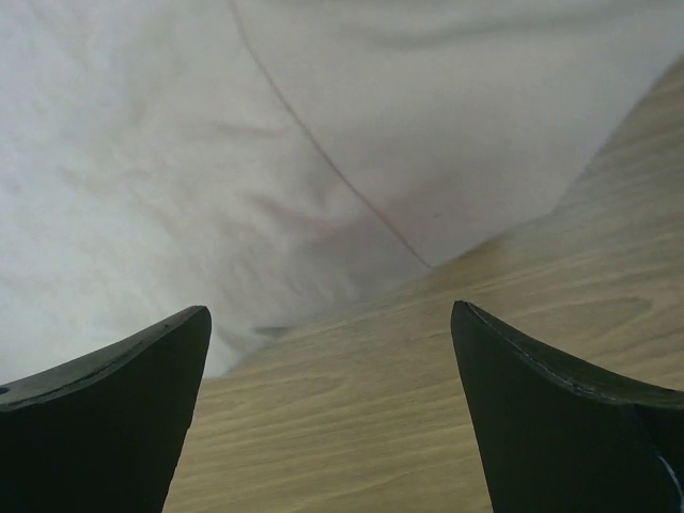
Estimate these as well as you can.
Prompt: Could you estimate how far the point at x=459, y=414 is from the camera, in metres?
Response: The z-distance from the camera to the point at x=459, y=414 is 0.225 metres.

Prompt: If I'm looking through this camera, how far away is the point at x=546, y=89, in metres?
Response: Seen from the camera, the point at x=546, y=89 lies at a depth of 0.161 metres.

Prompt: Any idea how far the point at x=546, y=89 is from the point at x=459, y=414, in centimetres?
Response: The 3D distance between the point at x=546, y=89 and the point at x=459, y=414 comes to 16.2 centimetres.

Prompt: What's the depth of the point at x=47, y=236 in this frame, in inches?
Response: The point at x=47, y=236 lies at roughly 9.3 inches from the camera.

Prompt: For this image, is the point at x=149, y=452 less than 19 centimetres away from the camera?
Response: Yes.

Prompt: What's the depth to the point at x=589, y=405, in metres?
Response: From where the picture was taken, the point at x=589, y=405 is about 0.066 metres away.

